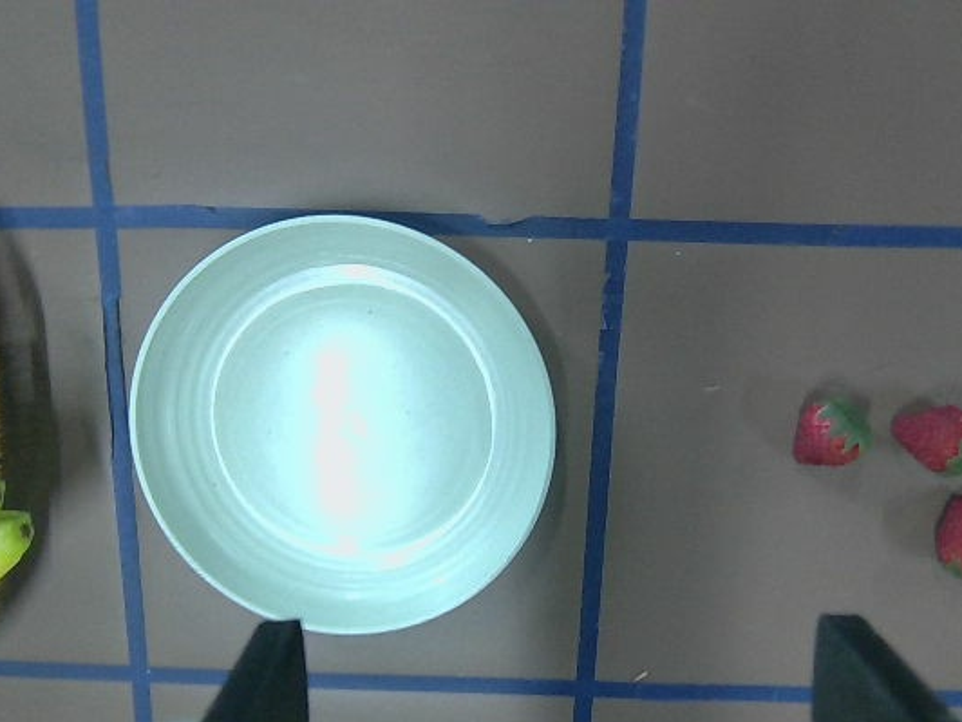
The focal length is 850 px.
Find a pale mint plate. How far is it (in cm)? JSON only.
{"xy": [344, 411], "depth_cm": 40.7}
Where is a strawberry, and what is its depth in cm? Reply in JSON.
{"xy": [943, 435], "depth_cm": 38.5}
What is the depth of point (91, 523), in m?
0.43
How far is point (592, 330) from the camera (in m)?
0.40
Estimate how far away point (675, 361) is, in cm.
40.4
